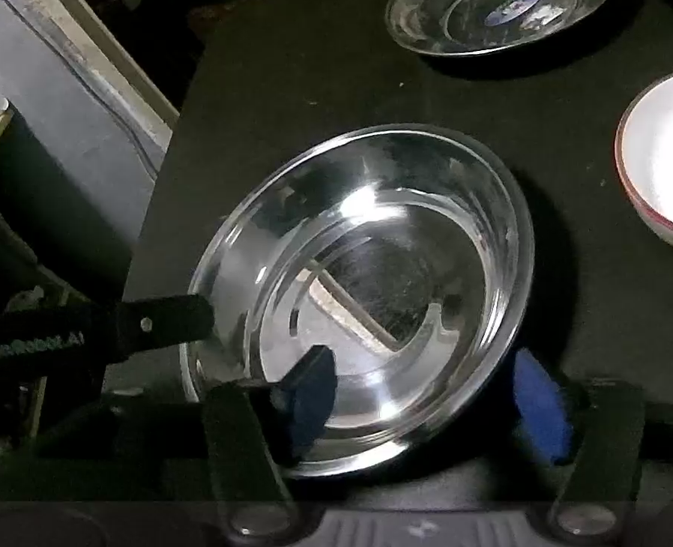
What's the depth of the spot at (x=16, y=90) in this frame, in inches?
Roughly 35.2 in from the viewpoint.
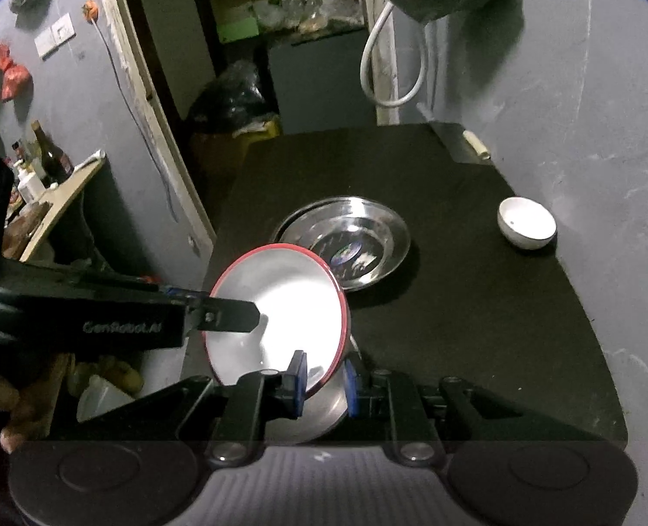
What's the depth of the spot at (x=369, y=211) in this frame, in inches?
Roughly 16.8 in from the viewpoint.
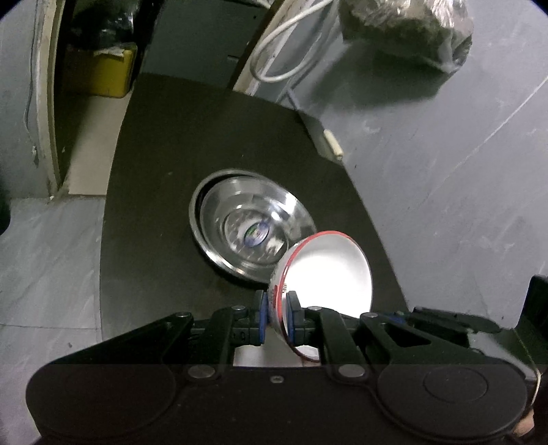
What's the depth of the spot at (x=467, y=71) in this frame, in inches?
Roughly 11.8 in from the viewpoint.
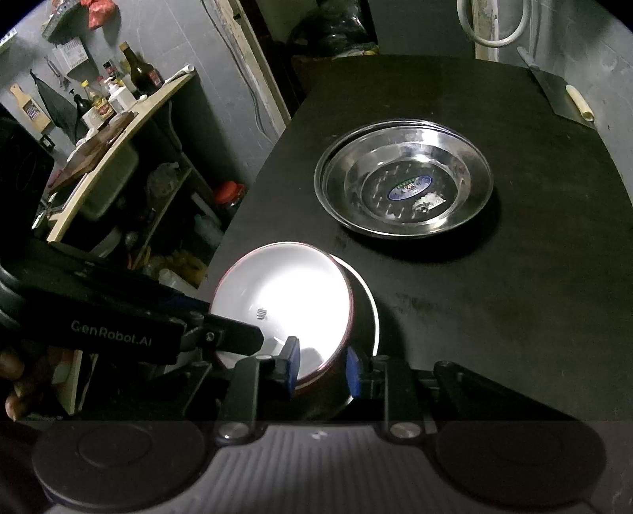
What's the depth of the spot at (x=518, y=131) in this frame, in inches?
Roughly 11.1 in from the viewpoint.
